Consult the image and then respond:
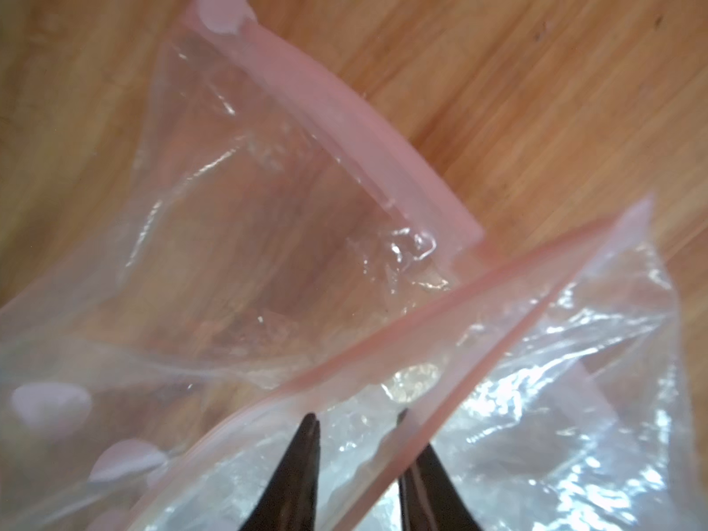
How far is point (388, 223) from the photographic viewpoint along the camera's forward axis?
0.399ft

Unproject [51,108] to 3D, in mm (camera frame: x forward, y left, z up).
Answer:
(132, 133, 65)

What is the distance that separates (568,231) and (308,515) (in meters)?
0.123

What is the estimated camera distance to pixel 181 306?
143 mm

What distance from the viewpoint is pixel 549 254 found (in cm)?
11.3

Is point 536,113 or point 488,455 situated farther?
point 488,455

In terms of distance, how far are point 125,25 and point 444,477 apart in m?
0.185

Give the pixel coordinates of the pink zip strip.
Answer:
(450,298)

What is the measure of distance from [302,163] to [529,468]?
15.5cm

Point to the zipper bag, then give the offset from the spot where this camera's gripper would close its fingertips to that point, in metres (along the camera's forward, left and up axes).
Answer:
[266, 275], offset (0.039, 0.042, 0.044)

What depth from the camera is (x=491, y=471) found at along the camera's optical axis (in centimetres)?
13.1

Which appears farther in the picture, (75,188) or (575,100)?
(75,188)

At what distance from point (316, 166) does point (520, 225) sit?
85mm

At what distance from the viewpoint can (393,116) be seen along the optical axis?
0.115 metres

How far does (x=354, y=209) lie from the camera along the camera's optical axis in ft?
0.406

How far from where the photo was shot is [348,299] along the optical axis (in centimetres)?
13.1

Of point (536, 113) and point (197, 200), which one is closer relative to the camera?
point (536, 113)

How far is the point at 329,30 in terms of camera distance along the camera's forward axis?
11.2 centimetres

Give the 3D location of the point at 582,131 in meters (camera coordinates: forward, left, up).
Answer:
(0.107, -0.085, 0.046)
